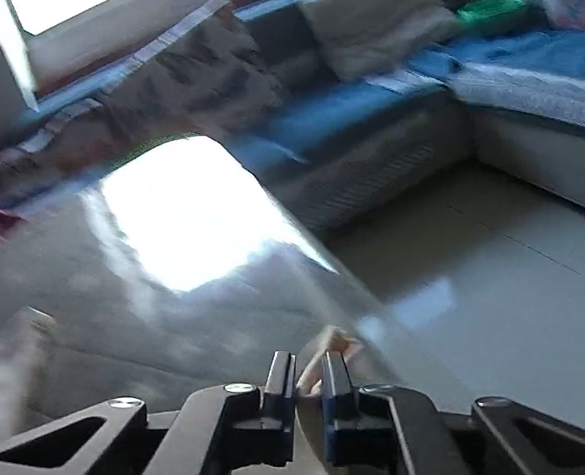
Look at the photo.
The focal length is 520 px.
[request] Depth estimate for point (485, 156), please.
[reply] 1595 mm
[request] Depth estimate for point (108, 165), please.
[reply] 1757 mm
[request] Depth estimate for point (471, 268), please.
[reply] 1304 mm
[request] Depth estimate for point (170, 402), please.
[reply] 255 mm
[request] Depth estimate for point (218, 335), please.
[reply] 291 mm
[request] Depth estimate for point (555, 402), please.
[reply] 882 mm
